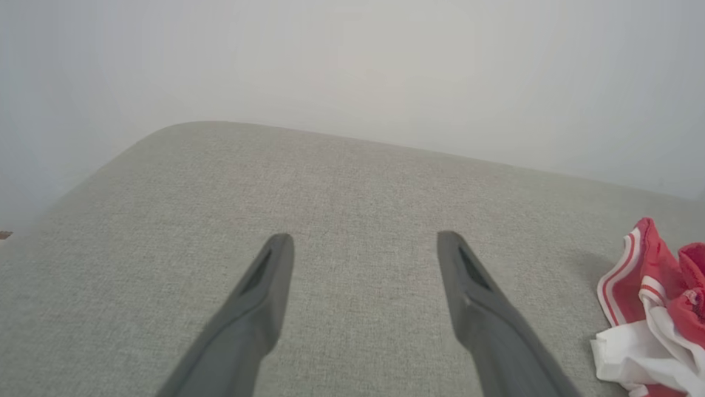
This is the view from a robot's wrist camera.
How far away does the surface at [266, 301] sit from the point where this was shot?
~83 millimeters

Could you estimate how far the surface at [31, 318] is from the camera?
~227 millimeters

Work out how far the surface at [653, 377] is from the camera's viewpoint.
~203 millimeters

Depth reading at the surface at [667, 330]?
~224 millimeters

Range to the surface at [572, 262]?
~311 millimeters

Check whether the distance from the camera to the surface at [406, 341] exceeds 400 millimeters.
no

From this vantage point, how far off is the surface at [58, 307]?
~235 millimeters

